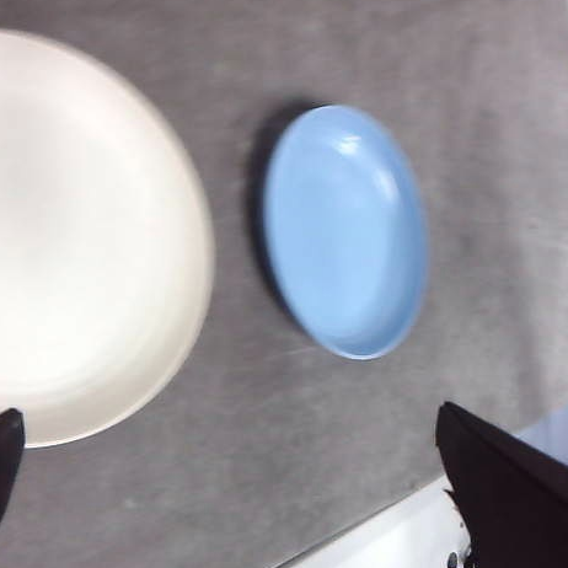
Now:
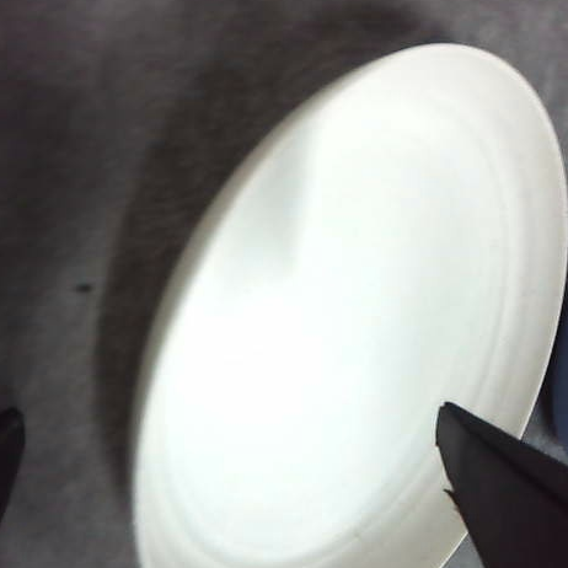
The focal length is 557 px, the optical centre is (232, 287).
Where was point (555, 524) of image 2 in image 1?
on the gripper
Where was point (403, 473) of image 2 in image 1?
[122, 343]
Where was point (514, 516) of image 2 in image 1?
on the gripper
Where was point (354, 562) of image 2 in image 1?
[87, 409]
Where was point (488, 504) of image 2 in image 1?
on the gripper
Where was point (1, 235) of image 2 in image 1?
out of view
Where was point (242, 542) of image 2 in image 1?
out of view
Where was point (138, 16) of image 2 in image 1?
out of view
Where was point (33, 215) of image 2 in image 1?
out of view
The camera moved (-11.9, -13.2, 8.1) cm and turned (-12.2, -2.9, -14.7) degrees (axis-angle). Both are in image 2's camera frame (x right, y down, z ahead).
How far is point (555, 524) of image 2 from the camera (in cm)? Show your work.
Same point in image 1: it moves with the camera, so can't triangulate
Depth by eye: about 8.3 cm
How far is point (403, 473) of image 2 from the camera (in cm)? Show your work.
Same point in image 1: (122, 343)
Lens distortion: small
Corrected for the turn = (122, 343) rotated by (12.2, 2.9, 14.7) degrees = (155, 199)
Disparity in y = 199 - 473 = -274 px
Pixels from centre = 199 - 287 = -88 px
Depth = (focal length * move down - pixels from centre * move ahead) / disparity = (557 * (-13.2) - (-88) * 8.1) / (-274) = (-7352.4 - (-712.8)) / (-274) = -6639.6 / (-274) = 24.2 cm
